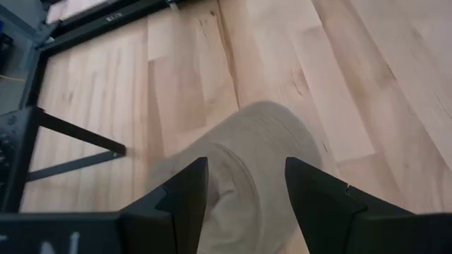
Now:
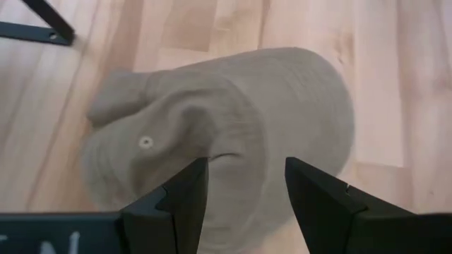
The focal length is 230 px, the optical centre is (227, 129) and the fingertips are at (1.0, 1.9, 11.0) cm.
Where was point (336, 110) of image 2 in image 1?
[295, 136]
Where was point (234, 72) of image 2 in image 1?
[220, 136]
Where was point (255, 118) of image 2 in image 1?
[238, 164]
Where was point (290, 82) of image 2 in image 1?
[257, 129]
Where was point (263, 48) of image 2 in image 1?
[241, 107]
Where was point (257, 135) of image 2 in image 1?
[242, 174]
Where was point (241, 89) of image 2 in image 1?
[226, 147]
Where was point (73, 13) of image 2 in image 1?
[120, 135]
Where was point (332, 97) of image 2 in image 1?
[289, 128]
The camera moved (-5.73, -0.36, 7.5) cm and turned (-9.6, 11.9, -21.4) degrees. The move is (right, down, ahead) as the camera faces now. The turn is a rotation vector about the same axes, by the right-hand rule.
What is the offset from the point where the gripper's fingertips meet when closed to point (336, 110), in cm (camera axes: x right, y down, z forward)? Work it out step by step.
In image 1: (295, 136)
Lens distortion: small
Without the rotation = (295, 136) rotated by (9.6, -11.9, 21.4) degrees = (246, 113)
Parallax in x = 246 - 336 = -90 px
Pixels from centre = 246 - 227 = 19 px
Depth = (focal length * move right - pixels from centre * move ahead) / parallax = (230 * (-5.73) - 19 * 7.5) / (-90) = (-1317.9 - 142.5) / (-90) = -1460.4 / (-90) = 16.2 cm
Right of the camera = (x - centre x) * depth / focal length = (336 - 227) * 16.2 / 230 = 7.7 cm
Down from the camera = (y - centre y) * depth / focal length = (110 - 129) * 16.2 / 230 = -1.3 cm
From the fingertips = (right, down, depth) - fingertips = (7.7, -1.3, 16.2) - (1.0, 1.9, 11.0) = (6.7, -3.2, 5.2) cm
If I closed now, would that point be between the fingertips? no
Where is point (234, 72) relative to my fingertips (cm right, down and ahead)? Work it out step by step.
In image 1: (220, 136)
Lens distortion: small
Without the rotation = (220, 136) rotated by (9.6, -11.9, 21.4) degrees = (177, 85)
Parallax in x = 177 - 234 = -57 px
Pixels from centre = 177 - 227 = -50 px
Depth = (focal length * move right - pixels from centre * move ahead) / parallax = (230 * (-5.73) - (-50) * 7.5) / (-57) = (-1317.9 - (-375)) / (-57) = -942.9 / (-57) = 16.5 cm
Right of the camera = (x - centre x) * depth / focal length = (234 - 227) * 16.5 / 230 = 0.5 cm
Down from the camera = (y - centre y) * depth / focal length = (72 - 129) * 16.5 / 230 = -4.1 cm
From the fingertips = (right, down, depth) - fingertips = (0.5, -4.1, 16.5) - (1.0, 1.9, 11.0) = (-0.5, -6.0, 5.5) cm
If I closed now, would that point be between the fingertips? no
